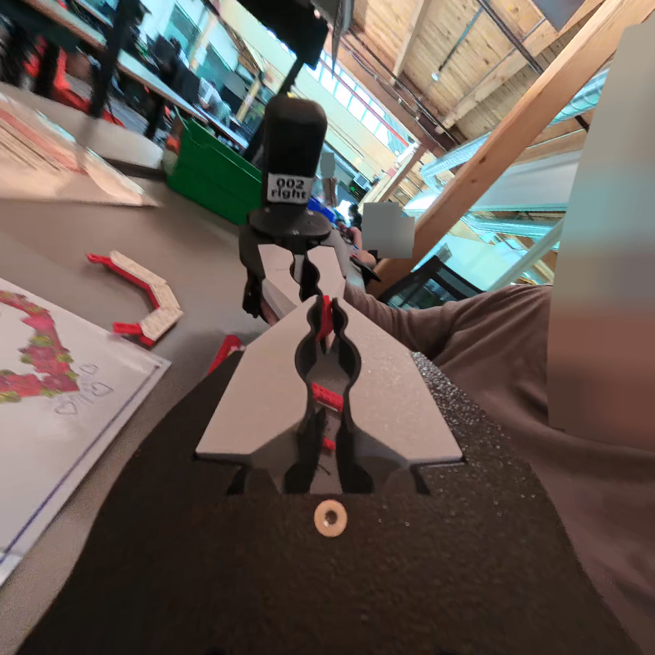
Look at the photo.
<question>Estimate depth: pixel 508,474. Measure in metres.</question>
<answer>I'd say 0.060 m.</answer>
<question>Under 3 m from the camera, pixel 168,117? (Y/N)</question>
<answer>N</answer>
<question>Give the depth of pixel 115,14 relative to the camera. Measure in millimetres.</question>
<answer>That's 461 mm.</answer>
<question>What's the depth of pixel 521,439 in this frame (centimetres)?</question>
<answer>Maybe 26.8 cm.</answer>
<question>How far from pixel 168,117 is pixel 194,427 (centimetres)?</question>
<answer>I get 518.4 cm.</answer>
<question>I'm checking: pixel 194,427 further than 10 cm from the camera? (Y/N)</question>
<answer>N</answer>
